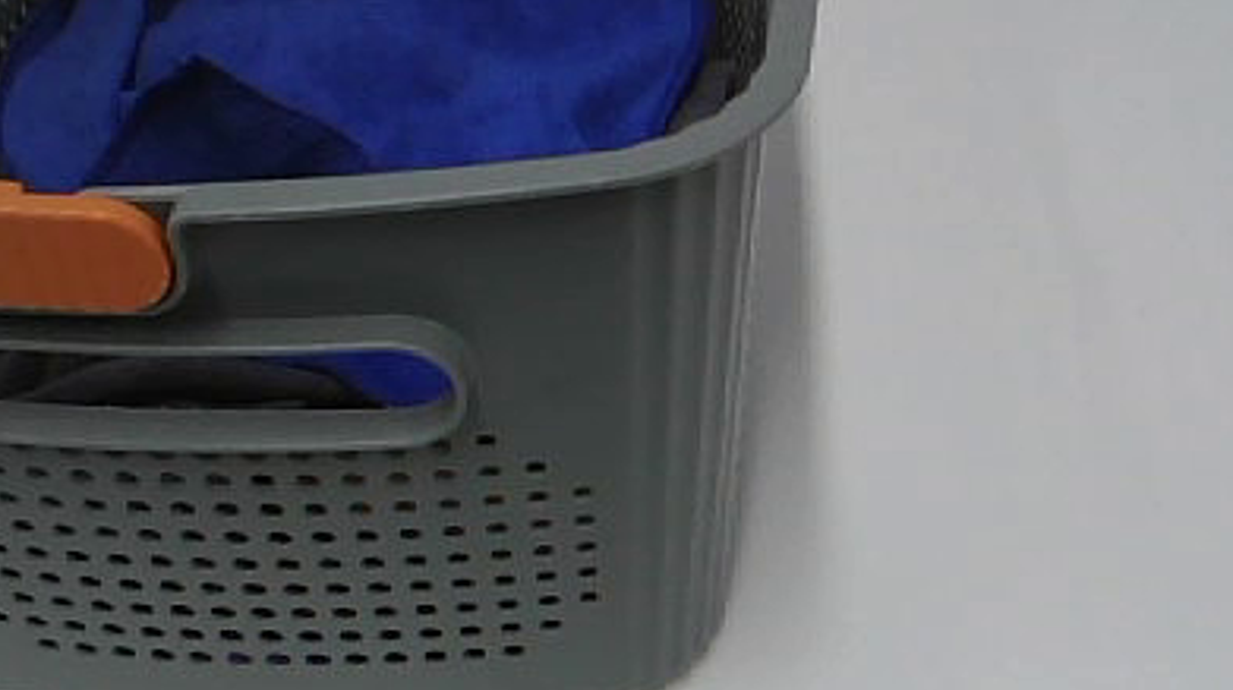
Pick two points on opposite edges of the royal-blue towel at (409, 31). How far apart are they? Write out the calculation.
Actual size ≈ 22.9 cm
Endpoints: (23, 31), (711, 31)
Size in the image = 711 - 23 = 688 px
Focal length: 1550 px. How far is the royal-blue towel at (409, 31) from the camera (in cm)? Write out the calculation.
Depth = focal length × actual size / size in the image = 1550 × 22.9 / 688 = 51.6 cm
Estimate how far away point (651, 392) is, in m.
0.337
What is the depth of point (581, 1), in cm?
54.2
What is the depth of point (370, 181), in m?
0.283
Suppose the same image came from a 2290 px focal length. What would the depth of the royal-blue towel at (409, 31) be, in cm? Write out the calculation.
Depth = focal length × actual size / size in the image = 2290 × 22.9 / 688 = 76.2 cm
